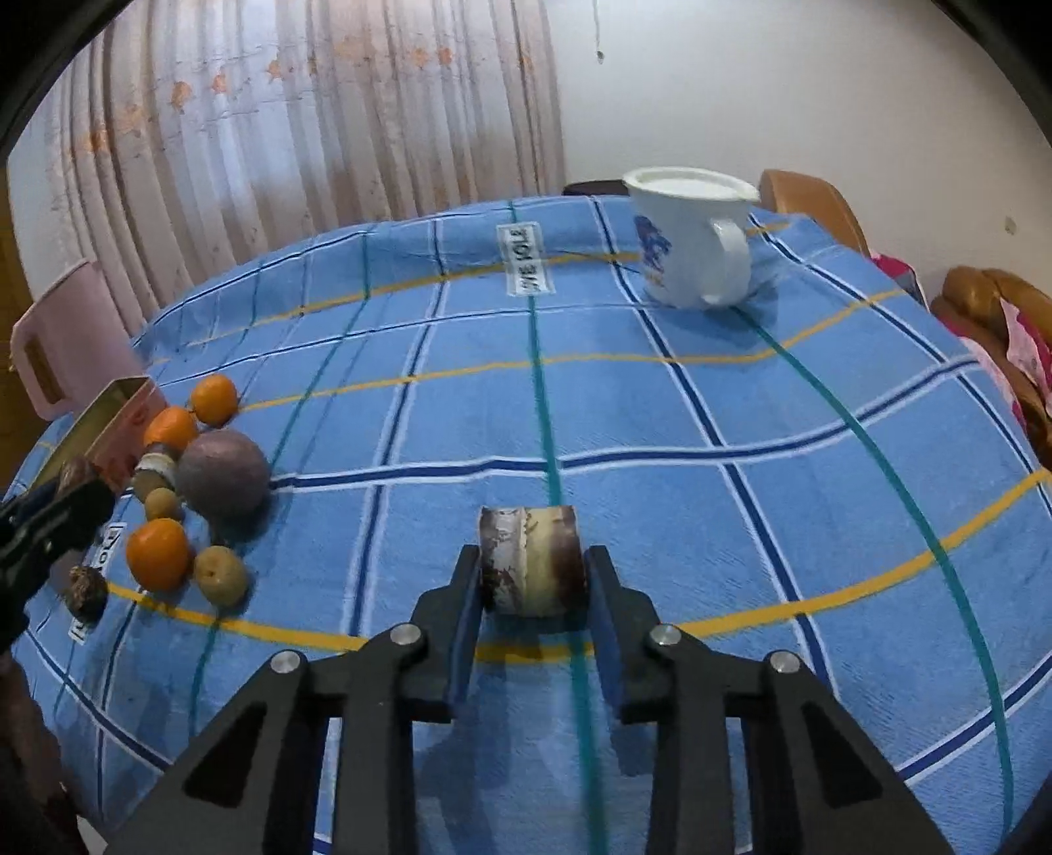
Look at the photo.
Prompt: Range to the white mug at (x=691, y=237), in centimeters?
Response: 22.4 centimeters.

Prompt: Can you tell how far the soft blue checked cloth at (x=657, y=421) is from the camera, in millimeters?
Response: 186 millimeters.

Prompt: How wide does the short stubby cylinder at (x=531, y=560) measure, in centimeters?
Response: 2.8 centimeters.

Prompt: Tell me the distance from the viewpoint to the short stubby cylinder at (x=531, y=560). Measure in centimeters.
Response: 10.6 centimeters.

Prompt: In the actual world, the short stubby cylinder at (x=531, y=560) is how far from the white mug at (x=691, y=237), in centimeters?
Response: 23.2 centimeters.

